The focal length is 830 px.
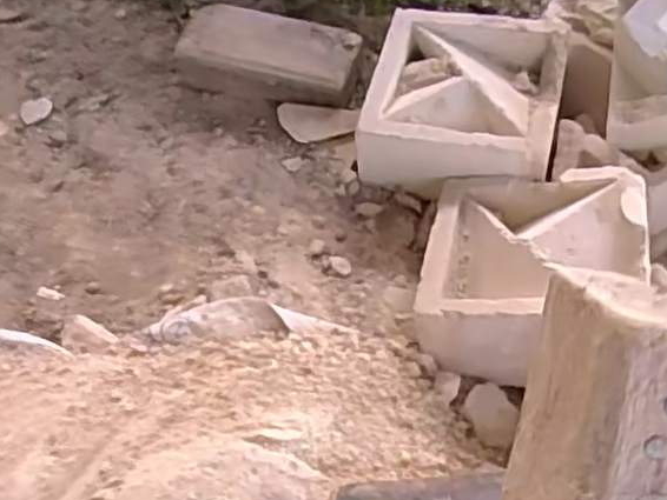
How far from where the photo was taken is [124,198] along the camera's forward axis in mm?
899

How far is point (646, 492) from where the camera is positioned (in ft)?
1.02

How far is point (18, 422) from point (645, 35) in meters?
0.68

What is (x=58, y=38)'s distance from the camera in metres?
1.06

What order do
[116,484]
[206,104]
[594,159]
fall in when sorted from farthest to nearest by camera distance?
1. [206,104]
2. [594,159]
3. [116,484]

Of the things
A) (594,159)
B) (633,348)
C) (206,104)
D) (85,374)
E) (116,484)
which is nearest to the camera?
(633,348)

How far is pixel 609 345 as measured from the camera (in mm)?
313

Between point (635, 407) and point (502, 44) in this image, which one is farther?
point (502, 44)

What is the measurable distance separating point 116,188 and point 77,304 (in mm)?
151

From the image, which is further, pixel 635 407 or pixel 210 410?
pixel 210 410

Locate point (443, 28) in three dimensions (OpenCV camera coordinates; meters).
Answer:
(0.123, -0.247, 0.925)

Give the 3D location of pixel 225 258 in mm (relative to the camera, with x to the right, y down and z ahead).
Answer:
(-111, 9, 849)

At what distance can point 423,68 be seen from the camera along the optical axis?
91.8cm

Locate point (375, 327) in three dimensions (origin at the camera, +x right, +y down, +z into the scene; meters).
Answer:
(0.040, 0.075, 0.794)

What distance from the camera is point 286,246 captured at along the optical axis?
2.835ft

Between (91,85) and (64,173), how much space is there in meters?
0.14

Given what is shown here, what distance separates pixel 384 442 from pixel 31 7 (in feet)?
2.57

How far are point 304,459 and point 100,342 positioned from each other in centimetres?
23.0

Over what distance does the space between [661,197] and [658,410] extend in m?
0.58

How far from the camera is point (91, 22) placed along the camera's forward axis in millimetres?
1077

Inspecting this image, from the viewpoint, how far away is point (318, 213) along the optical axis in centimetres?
89.4

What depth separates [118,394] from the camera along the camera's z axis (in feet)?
2.33

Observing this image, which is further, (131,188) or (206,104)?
(206,104)
